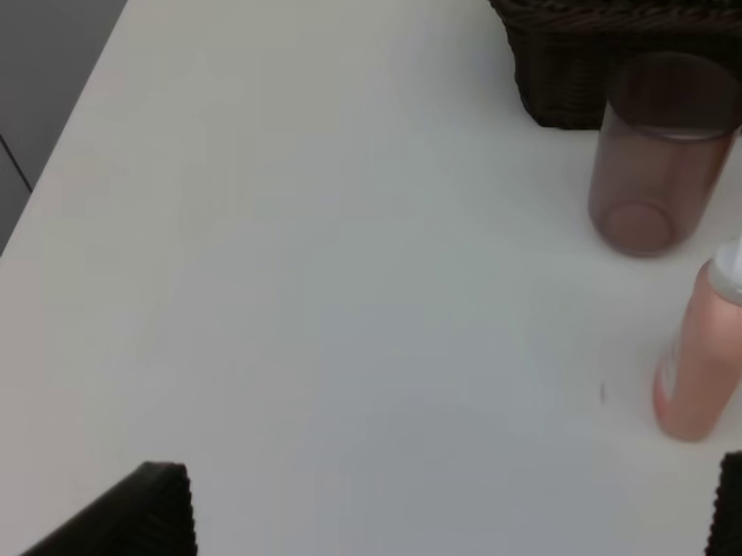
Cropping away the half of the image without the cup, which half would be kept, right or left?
Right
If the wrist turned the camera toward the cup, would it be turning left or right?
Right
